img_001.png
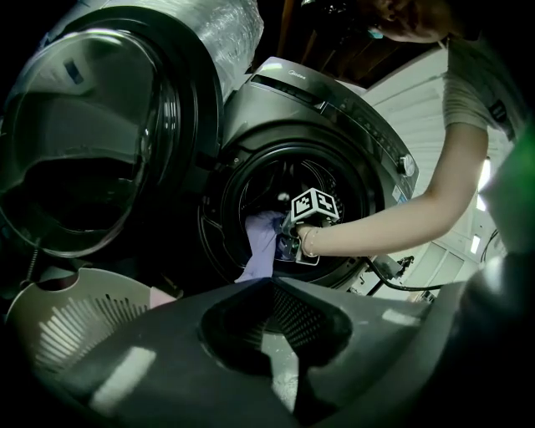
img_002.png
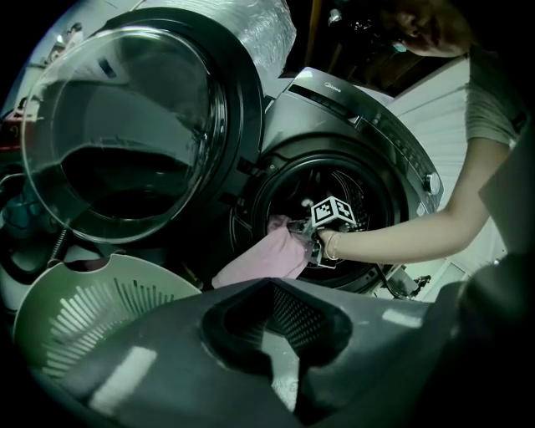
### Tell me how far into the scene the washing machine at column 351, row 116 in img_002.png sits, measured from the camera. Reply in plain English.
The washing machine at column 351, row 116 in img_002.png sits 22.3 centimetres from the camera.

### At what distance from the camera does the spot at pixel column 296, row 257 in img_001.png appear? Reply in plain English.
The spot at pixel column 296, row 257 in img_001.png has a depth from the camera of 28.1 centimetres.

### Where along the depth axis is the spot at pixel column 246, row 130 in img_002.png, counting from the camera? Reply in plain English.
The distance between the lens and the spot at pixel column 246, row 130 in img_002.png is 19.8 centimetres.

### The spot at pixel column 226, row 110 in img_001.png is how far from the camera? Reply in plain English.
The depth of the spot at pixel column 226, row 110 in img_001.png is 24.0 centimetres.

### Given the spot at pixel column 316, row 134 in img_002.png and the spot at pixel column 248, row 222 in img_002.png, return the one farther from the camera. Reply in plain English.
For the spot at pixel column 316, row 134 in img_002.png versus the spot at pixel column 248, row 222 in img_002.png, the deeper object is the spot at pixel column 248, row 222 in img_002.png.

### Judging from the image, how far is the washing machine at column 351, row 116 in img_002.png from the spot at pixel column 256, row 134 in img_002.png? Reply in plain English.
Taking depth into account, the washing machine at column 351, row 116 in img_002.png and the spot at pixel column 256, row 134 in img_002.png are 24.0 centimetres apart.

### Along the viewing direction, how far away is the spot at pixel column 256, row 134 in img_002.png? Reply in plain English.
The distance from the camera to the spot at pixel column 256, row 134 in img_002.png is 21.3 centimetres.

